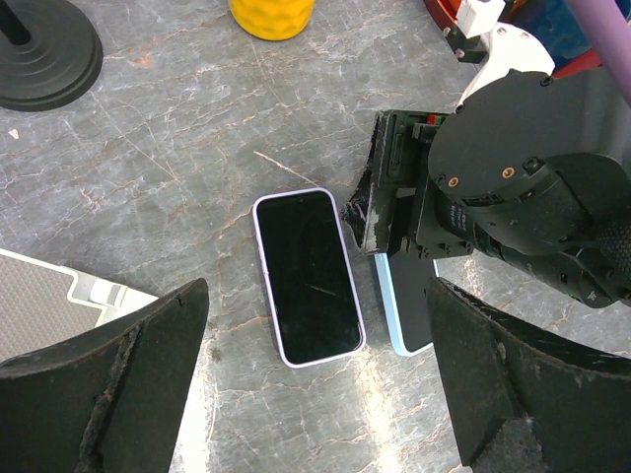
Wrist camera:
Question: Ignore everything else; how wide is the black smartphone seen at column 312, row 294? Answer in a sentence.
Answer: The real-world width of the black smartphone seen at column 312, row 294 is close to 75 millimetres.

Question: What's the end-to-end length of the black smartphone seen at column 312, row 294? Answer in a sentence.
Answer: The overall length of the black smartphone seen at column 312, row 294 works out to 149 millimetres.

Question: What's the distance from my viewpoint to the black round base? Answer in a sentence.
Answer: The distance between the lens and the black round base is 327 millimetres.

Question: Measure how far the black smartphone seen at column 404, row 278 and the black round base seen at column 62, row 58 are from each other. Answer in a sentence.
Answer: As the crow flies, the black smartphone seen at column 404, row 278 to the black round base seen at column 62, row 58 is 347 millimetres.

